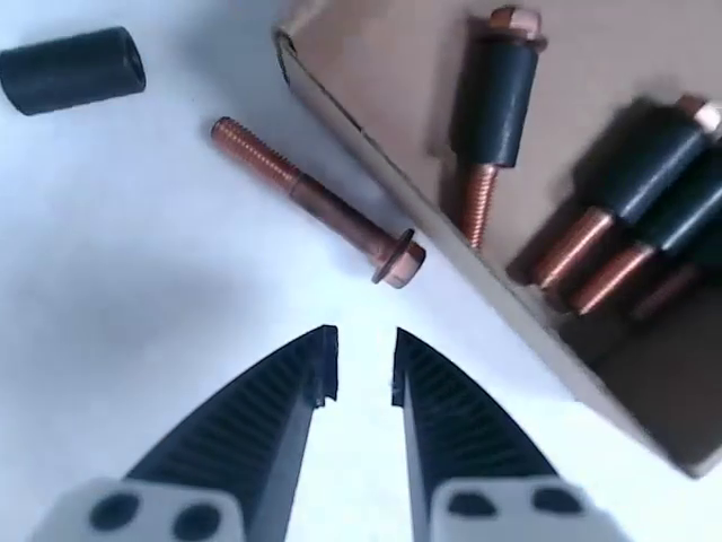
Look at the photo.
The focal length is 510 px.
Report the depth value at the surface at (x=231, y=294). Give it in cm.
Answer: 16.8 cm from the camera.
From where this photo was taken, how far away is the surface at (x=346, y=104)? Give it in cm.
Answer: Estimated at 16.3 cm.
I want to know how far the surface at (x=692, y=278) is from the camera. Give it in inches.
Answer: The surface at (x=692, y=278) sits about 6.5 in away.
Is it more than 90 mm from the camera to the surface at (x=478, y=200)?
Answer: Yes.
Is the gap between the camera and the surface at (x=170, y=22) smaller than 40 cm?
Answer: Yes.
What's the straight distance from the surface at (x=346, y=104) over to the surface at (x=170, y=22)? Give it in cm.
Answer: The distance is about 5.9 cm.
